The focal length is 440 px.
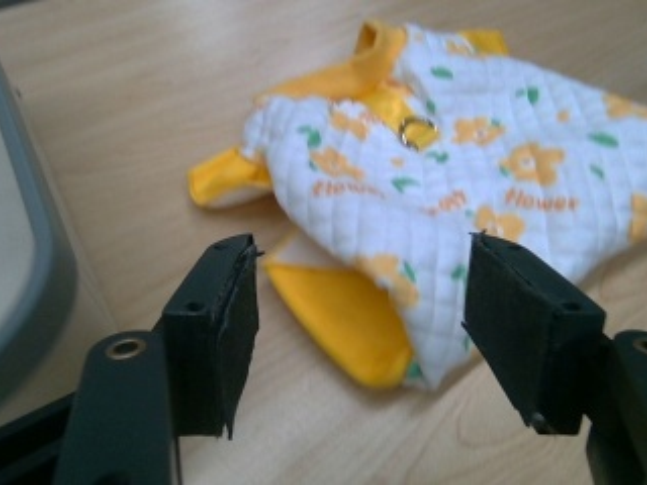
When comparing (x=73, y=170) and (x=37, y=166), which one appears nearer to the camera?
(x=37, y=166)

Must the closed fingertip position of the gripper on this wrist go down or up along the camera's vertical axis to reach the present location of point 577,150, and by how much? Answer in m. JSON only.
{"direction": "up", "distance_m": 0.050}

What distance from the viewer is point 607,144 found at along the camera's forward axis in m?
0.207

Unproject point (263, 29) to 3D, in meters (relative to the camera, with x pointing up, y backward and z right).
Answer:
(0.171, -0.348, -0.048)

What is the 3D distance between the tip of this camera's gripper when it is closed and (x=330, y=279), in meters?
0.081

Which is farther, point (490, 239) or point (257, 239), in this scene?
point (257, 239)

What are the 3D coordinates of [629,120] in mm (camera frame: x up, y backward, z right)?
(60, -216, 150)

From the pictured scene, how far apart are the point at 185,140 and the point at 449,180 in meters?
0.158

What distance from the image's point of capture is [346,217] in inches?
6.83

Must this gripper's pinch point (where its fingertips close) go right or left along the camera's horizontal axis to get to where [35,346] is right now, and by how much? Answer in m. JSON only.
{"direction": "left", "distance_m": 0.075}

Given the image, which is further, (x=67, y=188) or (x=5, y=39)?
(x=5, y=39)

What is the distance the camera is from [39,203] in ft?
0.378

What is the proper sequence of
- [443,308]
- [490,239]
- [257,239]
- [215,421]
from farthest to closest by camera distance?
[257,239], [443,308], [490,239], [215,421]

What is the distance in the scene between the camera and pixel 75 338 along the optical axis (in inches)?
4.59

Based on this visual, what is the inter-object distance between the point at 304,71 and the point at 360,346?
0.215 m

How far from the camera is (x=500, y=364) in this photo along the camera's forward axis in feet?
0.285

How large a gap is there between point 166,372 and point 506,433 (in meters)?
0.149

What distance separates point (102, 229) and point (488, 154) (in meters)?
0.203

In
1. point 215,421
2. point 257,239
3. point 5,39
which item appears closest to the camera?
point 215,421

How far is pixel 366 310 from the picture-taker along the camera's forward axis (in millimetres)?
183

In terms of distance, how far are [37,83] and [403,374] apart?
31.2 cm

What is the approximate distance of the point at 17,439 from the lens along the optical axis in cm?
6.2

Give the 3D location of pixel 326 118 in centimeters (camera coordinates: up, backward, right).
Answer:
(6.4, -22.5, 0.2)

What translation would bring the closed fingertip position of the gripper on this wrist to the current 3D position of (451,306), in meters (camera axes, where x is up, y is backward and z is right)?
(-0.017, -0.049, 0.038)

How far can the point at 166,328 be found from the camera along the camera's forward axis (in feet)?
0.231

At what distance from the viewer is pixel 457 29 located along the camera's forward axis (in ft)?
1.147

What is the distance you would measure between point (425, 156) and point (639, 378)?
18.4 centimetres
